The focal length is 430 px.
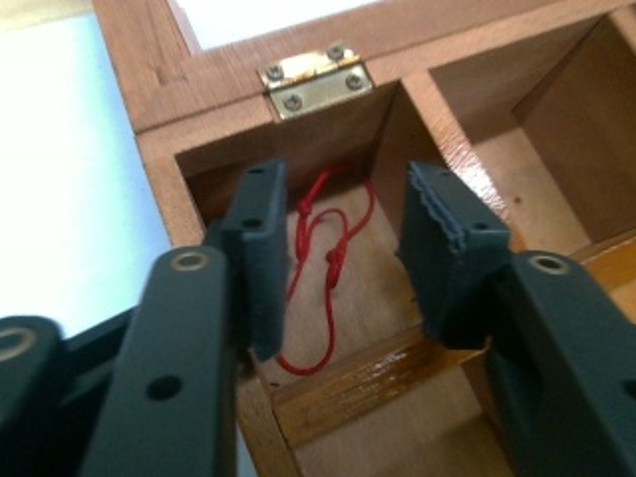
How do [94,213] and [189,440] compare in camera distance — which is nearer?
[189,440]

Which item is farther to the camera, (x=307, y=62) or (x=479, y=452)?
(x=479, y=452)

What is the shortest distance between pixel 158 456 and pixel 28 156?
0.136 meters

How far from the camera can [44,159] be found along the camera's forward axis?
0.457 ft

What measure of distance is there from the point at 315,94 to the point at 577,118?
0.300 feet

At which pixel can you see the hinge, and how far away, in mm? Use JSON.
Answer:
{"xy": [315, 78], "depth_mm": 102}

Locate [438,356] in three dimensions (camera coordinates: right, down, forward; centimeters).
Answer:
(2.3, 2.3, 8.3)

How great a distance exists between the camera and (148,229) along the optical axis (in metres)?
0.137

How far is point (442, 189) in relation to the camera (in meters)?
0.081

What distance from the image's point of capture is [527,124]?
0.518 ft

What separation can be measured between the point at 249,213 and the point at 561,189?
129 millimetres

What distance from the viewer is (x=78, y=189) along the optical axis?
138 mm

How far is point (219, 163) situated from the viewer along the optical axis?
104 mm

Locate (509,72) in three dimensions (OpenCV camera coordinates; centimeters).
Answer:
(5.7, -4.9, 12.7)

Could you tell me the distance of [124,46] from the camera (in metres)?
0.105

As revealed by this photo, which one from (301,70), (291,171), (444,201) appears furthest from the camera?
(291,171)

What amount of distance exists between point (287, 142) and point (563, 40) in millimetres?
84

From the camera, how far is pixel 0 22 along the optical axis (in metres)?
0.175
